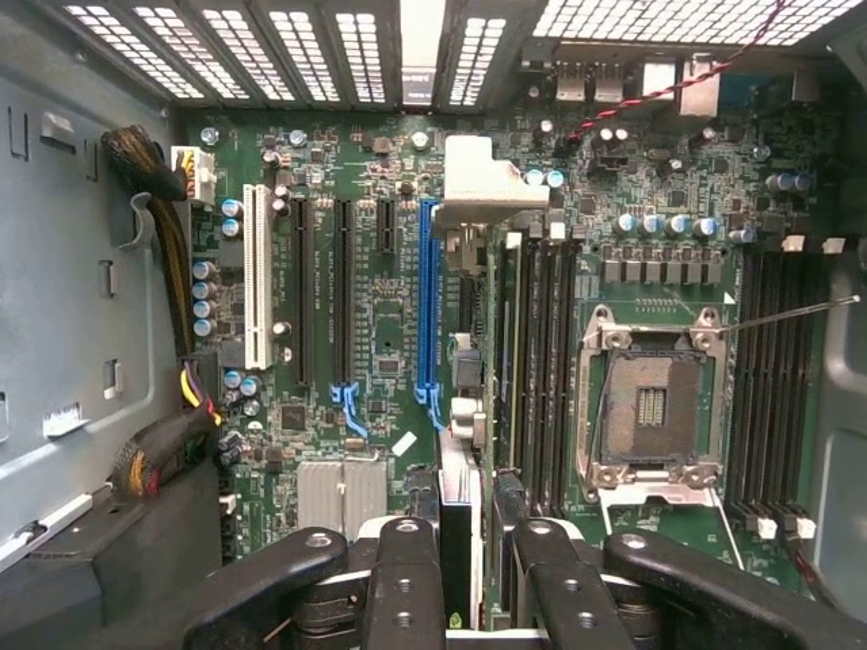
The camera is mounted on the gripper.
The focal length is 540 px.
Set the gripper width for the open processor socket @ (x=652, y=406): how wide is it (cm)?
7.8 cm.

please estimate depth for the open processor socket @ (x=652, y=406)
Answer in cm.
27.3 cm.

